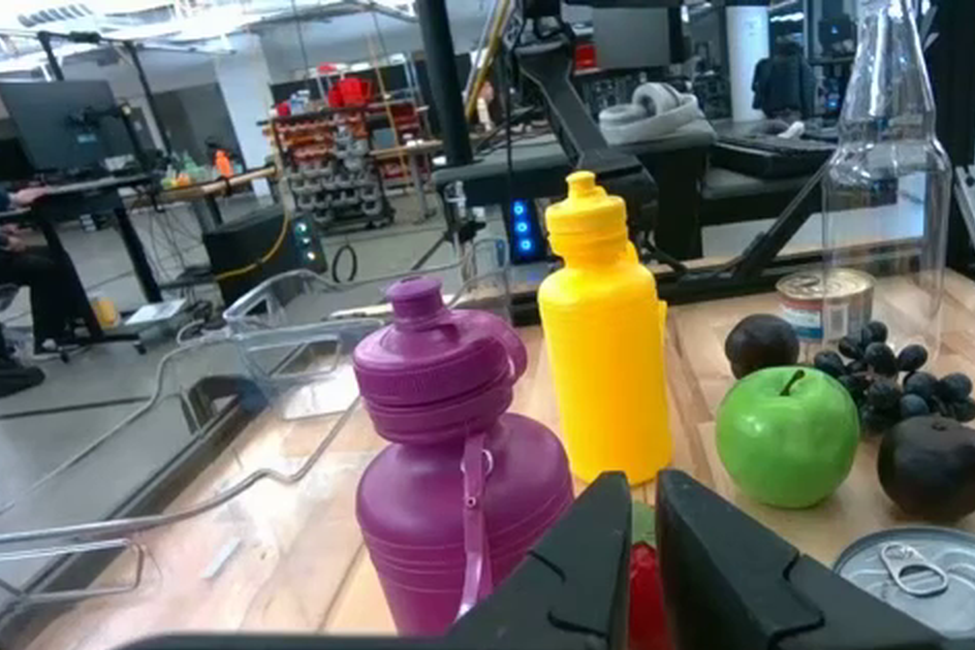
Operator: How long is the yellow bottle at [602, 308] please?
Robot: 195 millimetres
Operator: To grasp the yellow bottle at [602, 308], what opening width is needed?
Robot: 74 millimetres
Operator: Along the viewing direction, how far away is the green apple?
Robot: 359 millimetres
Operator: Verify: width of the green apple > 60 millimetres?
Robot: yes
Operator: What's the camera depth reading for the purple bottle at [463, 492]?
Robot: 196 millimetres
